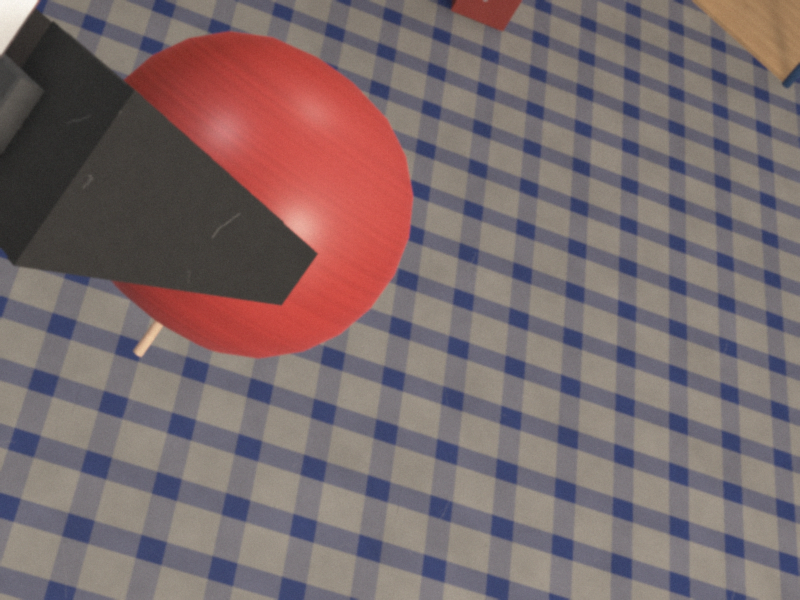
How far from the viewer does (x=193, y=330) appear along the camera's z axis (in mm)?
347

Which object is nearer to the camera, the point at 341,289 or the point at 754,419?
the point at 341,289

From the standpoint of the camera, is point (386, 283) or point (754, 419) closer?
point (386, 283)

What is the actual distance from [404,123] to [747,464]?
1.608 ft

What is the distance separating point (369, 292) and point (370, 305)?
10mm

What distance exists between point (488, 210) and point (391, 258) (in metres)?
1.217

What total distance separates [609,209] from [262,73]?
1.327 metres

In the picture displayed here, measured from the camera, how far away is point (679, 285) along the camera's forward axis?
1613 mm

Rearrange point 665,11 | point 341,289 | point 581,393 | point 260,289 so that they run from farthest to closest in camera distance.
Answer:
point 665,11 → point 581,393 → point 341,289 → point 260,289

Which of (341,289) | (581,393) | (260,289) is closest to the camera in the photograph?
(260,289)

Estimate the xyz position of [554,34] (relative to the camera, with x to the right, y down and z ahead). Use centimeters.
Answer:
(17.9, -30.8, 177.3)

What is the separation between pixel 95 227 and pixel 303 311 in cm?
8.6

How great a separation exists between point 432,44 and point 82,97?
144.4 centimetres

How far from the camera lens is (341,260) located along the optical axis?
1.111 feet

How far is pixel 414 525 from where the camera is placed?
1312 mm

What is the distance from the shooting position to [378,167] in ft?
1.127

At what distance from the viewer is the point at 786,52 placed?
1925mm

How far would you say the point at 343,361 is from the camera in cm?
138.3

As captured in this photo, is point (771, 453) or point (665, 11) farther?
point (665, 11)

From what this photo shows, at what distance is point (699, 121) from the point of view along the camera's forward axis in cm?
178.6

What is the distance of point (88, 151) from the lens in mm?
251

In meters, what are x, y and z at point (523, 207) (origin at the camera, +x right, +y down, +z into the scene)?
(0.128, -0.096, 1.588)

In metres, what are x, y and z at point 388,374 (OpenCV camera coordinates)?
(-0.010, 0.068, 1.394)
